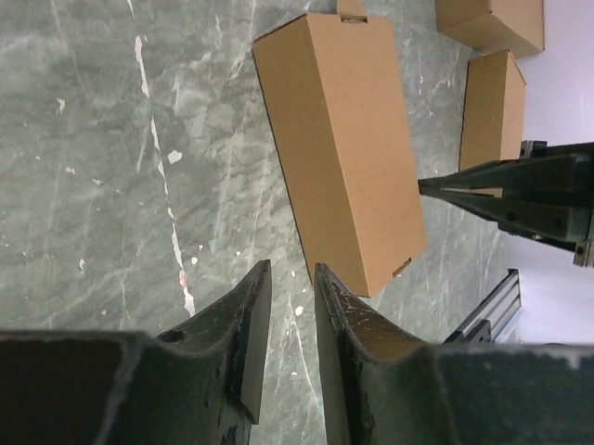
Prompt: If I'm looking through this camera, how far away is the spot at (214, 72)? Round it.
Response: About 22cm

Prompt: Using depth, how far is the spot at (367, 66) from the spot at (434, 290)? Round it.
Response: About 29cm

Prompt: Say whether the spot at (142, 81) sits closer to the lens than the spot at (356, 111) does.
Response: Yep

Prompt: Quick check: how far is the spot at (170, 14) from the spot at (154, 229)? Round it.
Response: About 12cm

